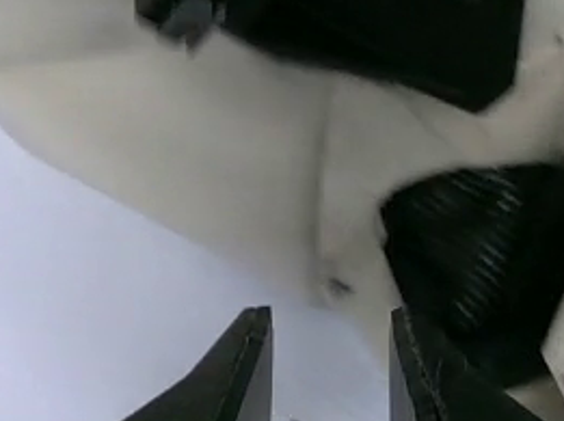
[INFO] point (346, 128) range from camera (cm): 20.5
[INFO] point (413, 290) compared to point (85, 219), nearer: point (413, 290)
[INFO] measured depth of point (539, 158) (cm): 20.0
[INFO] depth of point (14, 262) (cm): 25.3
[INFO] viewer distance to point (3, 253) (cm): 25.3
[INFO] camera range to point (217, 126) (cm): 21.1
